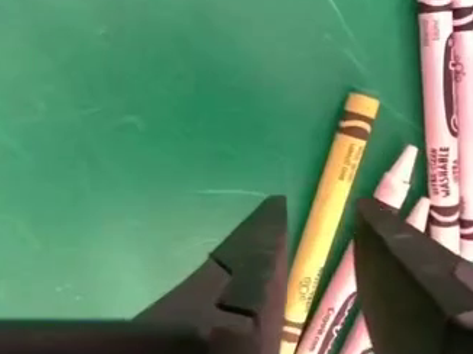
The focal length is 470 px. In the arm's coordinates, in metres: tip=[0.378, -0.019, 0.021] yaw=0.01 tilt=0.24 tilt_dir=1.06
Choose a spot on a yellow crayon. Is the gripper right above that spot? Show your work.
Yellow crayon: at (353, 131)
Where the gripper would land: (311, 200)
Gap right in the picture ≈ 0.011 m
Gap up in the picture ≈ 0.019 m
Picture right, in the arm's axes = (cos(yaw), sin(yaw)) = (cos(0.01), sin(0.01)) = (1.000, 0.010)
Picture up, in the arm's axes = (-sin(yaw), cos(yaw)) = (-0.010, 1.000)
Move = gap right × picture right + gap up × picture up = 0.011 × (1.000, 0.010) + 0.019 × (-0.010, 1.000) = (0.011, 0.019) m
Goal = tip + move = (0.378, -0.019) + (0.011, 0.019) = (0.389, 0.000) m
Distance to move = √(0.011² + 0.019²) = 0.022 m
Lined up (within 0.02 m)? 0.022 ≥ 0.02, so no
